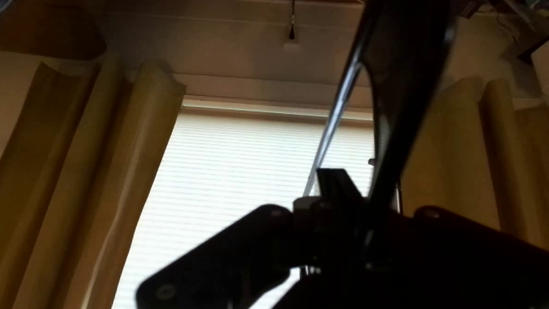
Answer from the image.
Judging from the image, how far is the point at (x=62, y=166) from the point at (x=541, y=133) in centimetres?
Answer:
Close to 164 cm.
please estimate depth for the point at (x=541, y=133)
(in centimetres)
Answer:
About 125 cm from the camera.
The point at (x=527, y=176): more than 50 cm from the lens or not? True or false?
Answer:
true
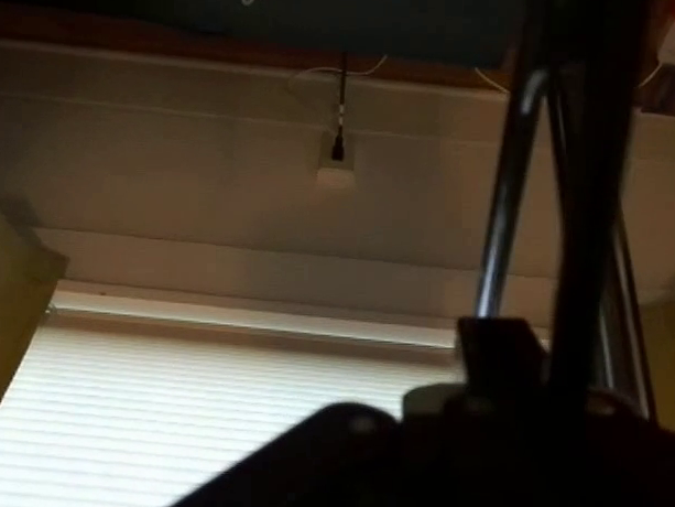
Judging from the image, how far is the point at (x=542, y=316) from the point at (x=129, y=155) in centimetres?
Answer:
Close to 83 cm.
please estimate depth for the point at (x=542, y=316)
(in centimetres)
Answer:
About 136 cm from the camera.
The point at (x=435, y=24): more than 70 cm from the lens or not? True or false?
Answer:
true
